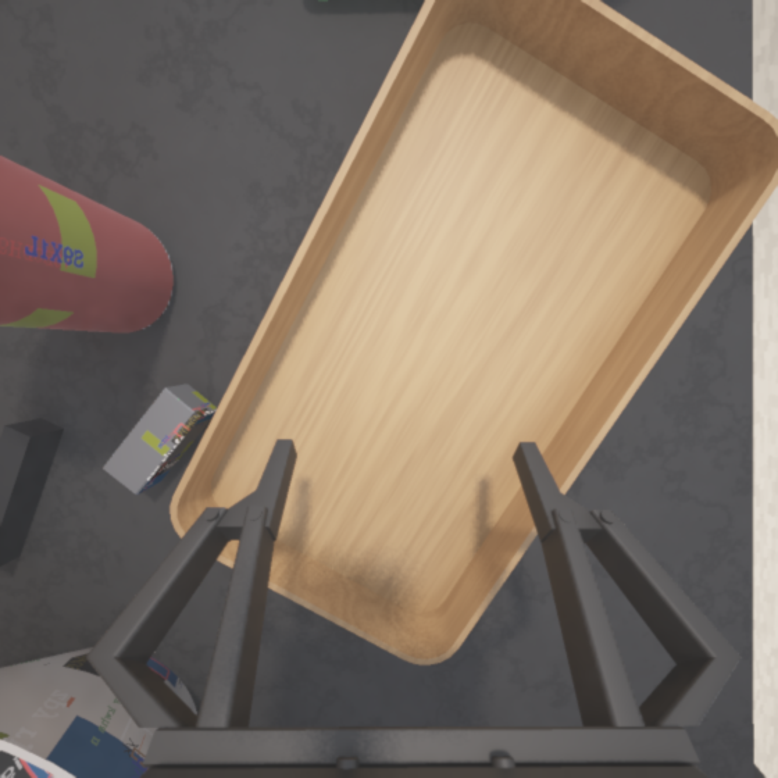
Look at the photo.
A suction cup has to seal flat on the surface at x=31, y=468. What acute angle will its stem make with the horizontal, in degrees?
0°
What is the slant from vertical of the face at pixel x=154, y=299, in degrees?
0°
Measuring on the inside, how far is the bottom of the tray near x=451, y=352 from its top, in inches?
1.3 inches
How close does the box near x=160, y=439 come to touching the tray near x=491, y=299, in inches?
0.5 inches
